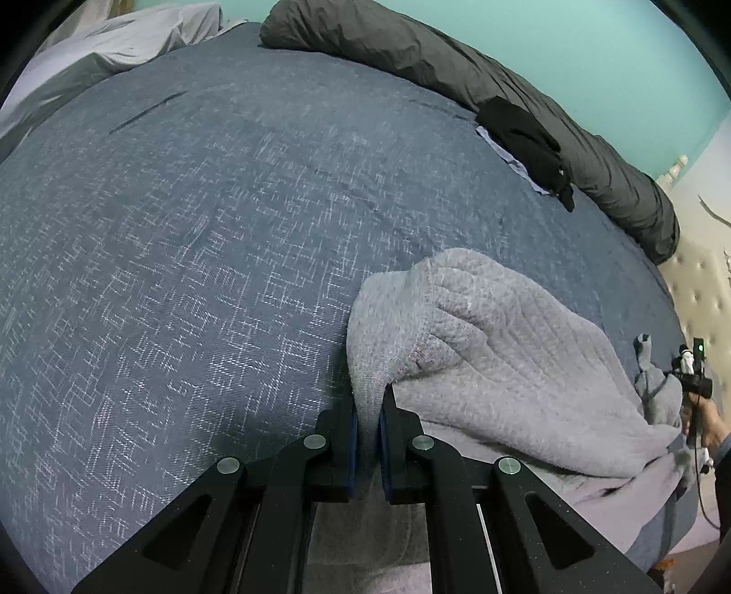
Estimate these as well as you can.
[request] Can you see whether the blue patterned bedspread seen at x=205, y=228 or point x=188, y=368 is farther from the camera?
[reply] The blue patterned bedspread seen at x=205, y=228.
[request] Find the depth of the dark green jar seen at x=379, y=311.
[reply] Not in this picture.
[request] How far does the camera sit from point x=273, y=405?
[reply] Roughly 5.9 in.
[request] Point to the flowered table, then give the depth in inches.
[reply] Not in the image.
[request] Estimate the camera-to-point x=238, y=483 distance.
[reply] Roughly 2.2 in.
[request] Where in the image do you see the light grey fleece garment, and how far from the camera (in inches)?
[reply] x=494, y=347, 6.1 in
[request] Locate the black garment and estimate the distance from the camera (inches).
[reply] x=525, y=136, 19.9 in
